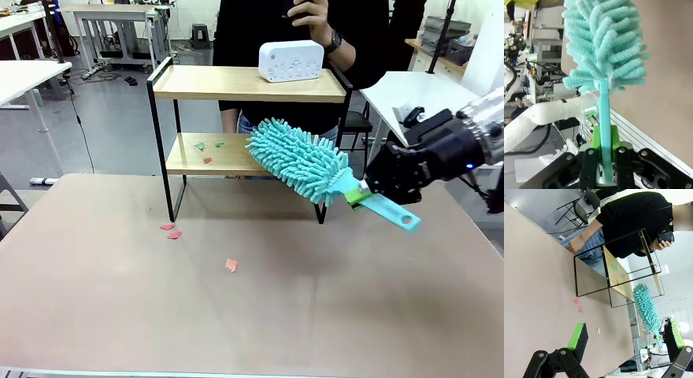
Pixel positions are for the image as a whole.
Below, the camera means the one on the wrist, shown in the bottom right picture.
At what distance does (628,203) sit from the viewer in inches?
30.43

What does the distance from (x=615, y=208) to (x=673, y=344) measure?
2.850ft

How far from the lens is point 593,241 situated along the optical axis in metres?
0.960

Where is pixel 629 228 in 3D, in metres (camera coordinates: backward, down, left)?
(-0.864, -0.350, -0.203)

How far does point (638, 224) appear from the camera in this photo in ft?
2.756

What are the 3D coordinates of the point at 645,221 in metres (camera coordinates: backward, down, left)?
(-0.820, -0.389, -0.303)

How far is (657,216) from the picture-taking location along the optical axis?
2.575 feet

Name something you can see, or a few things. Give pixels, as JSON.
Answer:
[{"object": "shelf", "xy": [622, 273]}]

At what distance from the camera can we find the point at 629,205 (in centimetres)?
77.7

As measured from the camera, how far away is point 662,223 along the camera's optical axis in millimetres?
809

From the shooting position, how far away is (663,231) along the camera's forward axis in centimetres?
84.4

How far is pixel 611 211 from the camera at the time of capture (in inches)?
31.87
